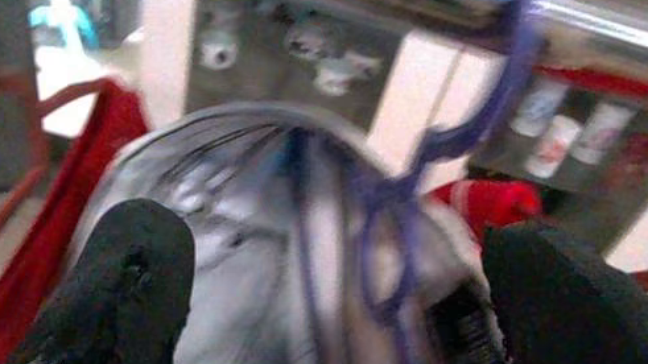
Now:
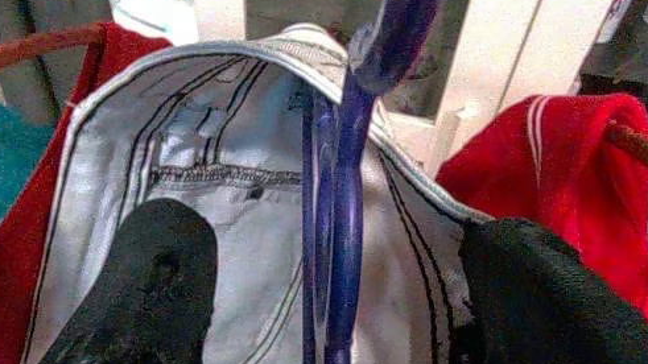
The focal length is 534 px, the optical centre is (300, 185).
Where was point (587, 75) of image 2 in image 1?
[469, 166]
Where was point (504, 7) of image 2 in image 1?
[408, 104]
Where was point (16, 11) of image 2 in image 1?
out of view
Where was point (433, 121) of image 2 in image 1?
hidden
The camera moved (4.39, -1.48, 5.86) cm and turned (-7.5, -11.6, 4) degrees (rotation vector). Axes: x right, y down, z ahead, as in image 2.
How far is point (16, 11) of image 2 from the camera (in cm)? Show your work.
Match in image 1: out of view, so can't triangulate
Depth by eye ~ 102.7 cm
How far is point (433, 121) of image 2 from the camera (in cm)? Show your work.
Match in image 1: hidden, so can't triangulate
Depth by eye ~ 69.9 cm
